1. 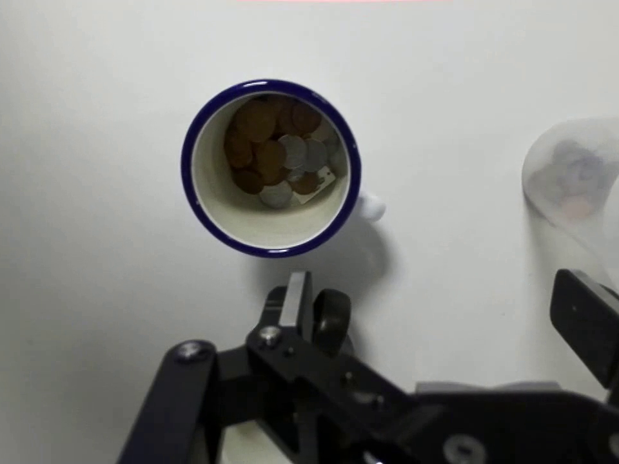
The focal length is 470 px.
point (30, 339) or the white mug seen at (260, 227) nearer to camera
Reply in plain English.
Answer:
Of point (30, 339) and the white mug seen at (260, 227), the lower depth value goes to the white mug seen at (260, 227).
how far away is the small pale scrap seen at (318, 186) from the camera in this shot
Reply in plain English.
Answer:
In this image, the depth of the small pale scrap seen at (318, 186) is roughly 0.320 m.
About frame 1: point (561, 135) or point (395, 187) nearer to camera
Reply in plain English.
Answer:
Of point (561, 135) and point (395, 187), the camera is closer to point (561, 135).
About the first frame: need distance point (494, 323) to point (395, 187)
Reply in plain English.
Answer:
Point (395, 187) lies at a distance from point (494, 323) of about 0.136 m.
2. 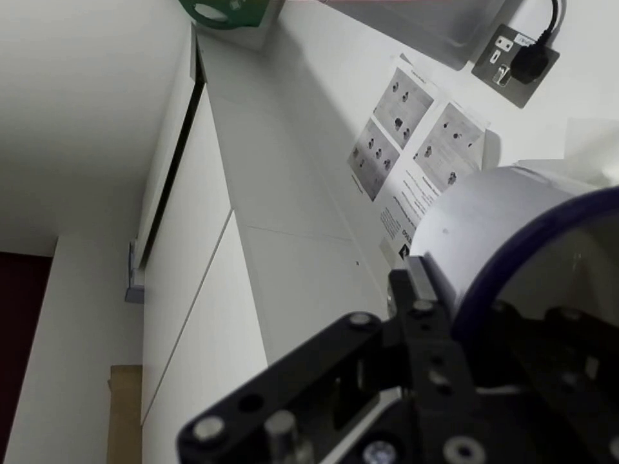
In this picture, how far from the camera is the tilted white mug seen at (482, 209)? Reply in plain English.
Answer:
Measured from the camera, the tilted white mug seen at (482, 209) is 0.138 m away.
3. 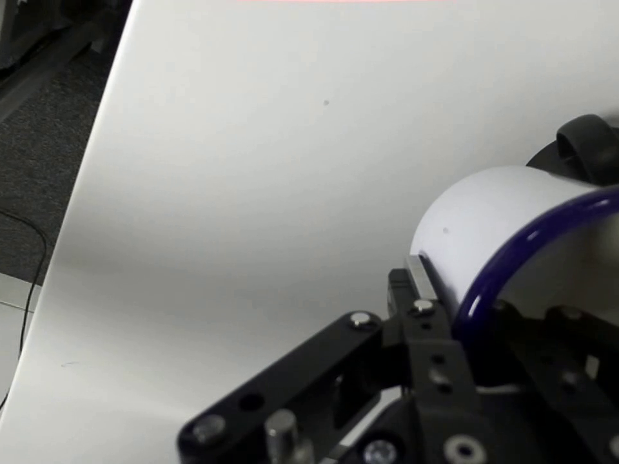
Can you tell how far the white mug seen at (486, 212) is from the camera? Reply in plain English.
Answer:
The picture puts the white mug seen at (486, 212) at a depth of 0.139 m.
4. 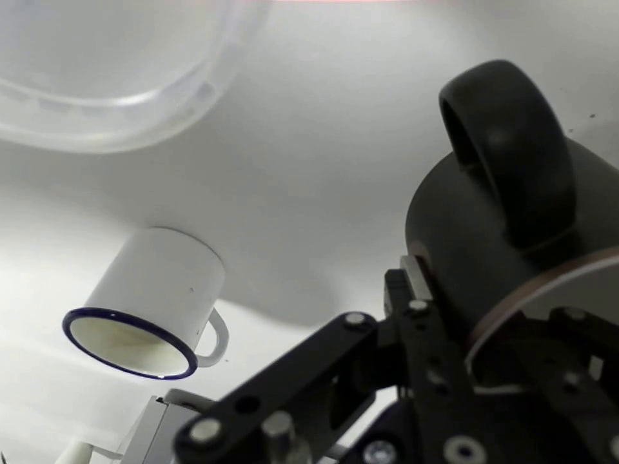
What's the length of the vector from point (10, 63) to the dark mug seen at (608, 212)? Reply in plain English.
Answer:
The vector from point (10, 63) to the dark mug seen at (608, 212) has a length of 0.296 m.
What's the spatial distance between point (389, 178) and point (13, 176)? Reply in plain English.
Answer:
The straight-line distance between point (389, 178) and point (13, 176) is 0.261 m.
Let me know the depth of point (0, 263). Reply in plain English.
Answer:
Point (0, 263) lies at roughly 0.440 m from the camera.
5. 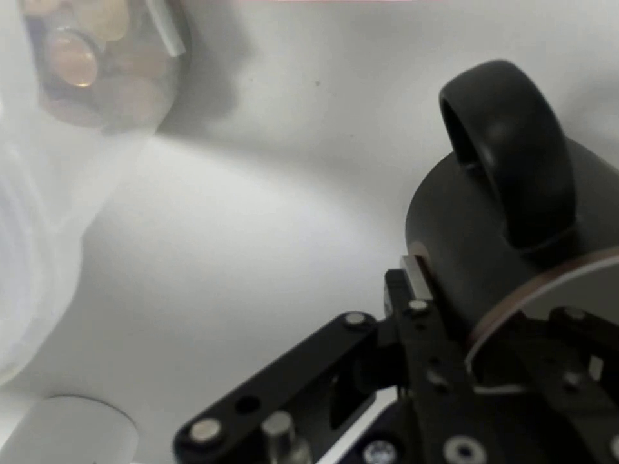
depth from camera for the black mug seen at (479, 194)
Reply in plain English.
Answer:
From the lens, the black mug seen at (479, 194) is about 0.138 m away.
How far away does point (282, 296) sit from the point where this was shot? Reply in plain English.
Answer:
Point (282, 296) lies at roughly 0.263 m from the camera.
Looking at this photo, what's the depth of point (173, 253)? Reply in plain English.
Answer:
Point (173, 253) appears at a camera distance of 0.253 m.
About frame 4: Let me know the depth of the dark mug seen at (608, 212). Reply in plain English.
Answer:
Judging by eye, the dark mug seen at (608, 212) is 0.114 m from the camera.
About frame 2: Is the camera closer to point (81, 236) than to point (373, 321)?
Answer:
No.
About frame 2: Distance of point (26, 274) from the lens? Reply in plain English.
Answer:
Point (26, 274) lies at roughly 1.669 m from the camera.
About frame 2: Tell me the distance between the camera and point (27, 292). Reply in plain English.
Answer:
From where the picture was taken, point (27, 292) is about 1.622 m away.
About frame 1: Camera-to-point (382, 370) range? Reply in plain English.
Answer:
Looking through the camera, point (382, 370) is about 0.366 m away.
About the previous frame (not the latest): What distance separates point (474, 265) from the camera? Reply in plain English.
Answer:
Point (474, 265) appears at a camera distance of 0.123 m.
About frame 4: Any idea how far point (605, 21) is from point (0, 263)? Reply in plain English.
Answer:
As the crow flies, point (605, 21) to point (0, 263) is 0.483 m.
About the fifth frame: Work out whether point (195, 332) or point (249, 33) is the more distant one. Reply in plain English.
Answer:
Of point (195, 332) and point (249, 33), the more distant from the viewpoint is point (195, 332).
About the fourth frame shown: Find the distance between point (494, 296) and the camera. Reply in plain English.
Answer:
The distance between the lens and point (494, 296) is 0.112 m.
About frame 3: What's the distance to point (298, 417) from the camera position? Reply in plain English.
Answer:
Point (298, 417) lies at roughly 0.093 m from the camera.
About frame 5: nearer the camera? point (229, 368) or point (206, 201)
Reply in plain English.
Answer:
Checking point (229, 368) against point (206, 201), the one with less depth is point (206, 201).
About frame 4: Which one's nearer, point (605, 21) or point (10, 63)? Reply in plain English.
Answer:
Of point (605, 21) and point (10, 63), the camera is closer to point (605, 21).
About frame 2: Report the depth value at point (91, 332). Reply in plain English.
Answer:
The camera is separated from point (91, 332) by 1.425 m.
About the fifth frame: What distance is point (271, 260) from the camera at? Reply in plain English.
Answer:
Judging by eye, point (271, 260) is 0.250 m from the camera.
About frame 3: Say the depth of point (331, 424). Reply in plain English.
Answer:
The camera sees point (331, 424) at a depth of 0.108 m.
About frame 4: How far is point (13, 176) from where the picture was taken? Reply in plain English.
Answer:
Relative to the camera, point (13, 176) sits at a depth of 0.342 m.
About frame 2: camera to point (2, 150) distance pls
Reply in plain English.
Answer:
Point (2, 150) is at a depth of 1.460 m.
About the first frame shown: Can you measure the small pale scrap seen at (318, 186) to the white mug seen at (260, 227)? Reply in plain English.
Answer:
As the crow flies, the small pale scrap seen at (318, 186) to the white mug seen at (260, 227) is 0.057 m.
